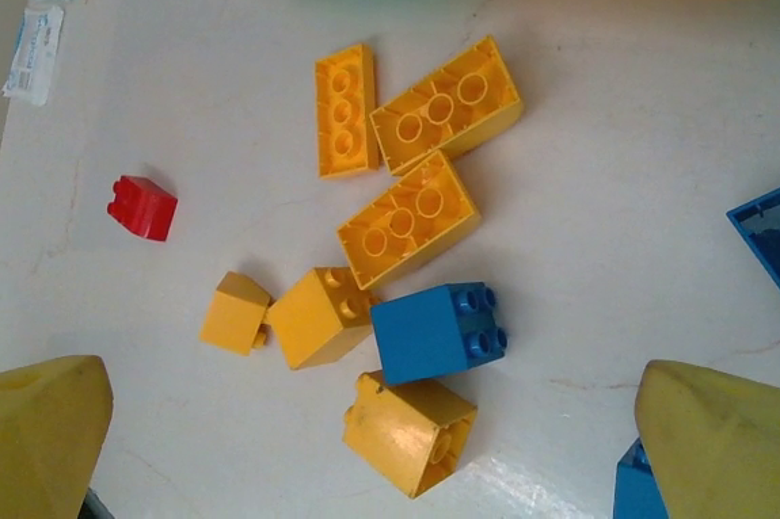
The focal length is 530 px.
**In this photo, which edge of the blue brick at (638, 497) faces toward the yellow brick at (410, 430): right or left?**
left

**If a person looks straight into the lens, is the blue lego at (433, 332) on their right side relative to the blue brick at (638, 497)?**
yes

